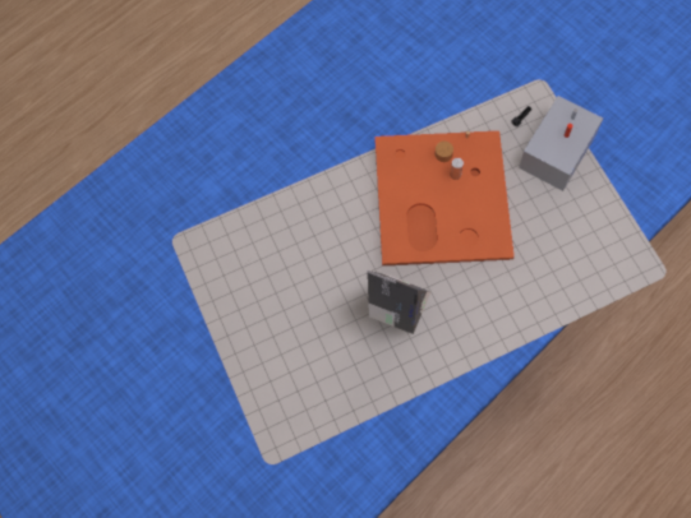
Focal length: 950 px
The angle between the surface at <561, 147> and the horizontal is 0°.
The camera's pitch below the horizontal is 69°.
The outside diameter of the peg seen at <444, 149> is 2.3cm.
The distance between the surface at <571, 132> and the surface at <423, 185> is 19.7cm.
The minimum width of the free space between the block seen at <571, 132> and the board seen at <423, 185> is 2.0cm.
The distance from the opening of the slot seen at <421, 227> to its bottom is 0.6cm.
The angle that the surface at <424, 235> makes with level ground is 0°.
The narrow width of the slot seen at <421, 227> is 3.6cm.
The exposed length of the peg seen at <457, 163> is 3.4cm.
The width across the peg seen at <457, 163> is 1.4cm.
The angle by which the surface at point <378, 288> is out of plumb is 0°.
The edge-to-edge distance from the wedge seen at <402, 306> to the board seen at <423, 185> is 1.1cm.
